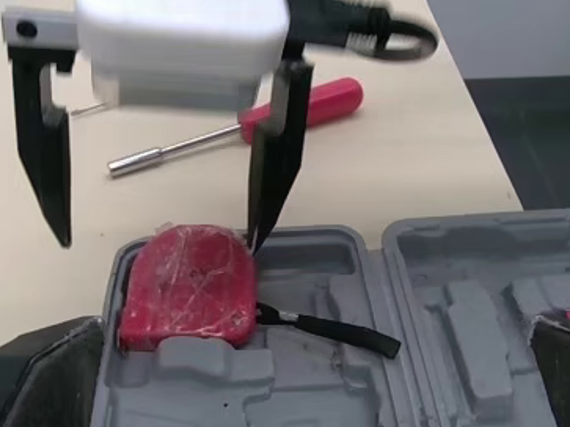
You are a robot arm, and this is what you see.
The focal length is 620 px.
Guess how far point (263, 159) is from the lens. ~229 mm
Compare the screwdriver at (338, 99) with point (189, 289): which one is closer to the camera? point (189, 289)
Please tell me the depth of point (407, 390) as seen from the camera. ~227 mm
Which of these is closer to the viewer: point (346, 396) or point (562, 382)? point (562, 382)
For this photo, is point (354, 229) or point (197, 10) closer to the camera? point (197, 10)
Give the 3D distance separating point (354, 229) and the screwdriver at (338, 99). ~135 mm
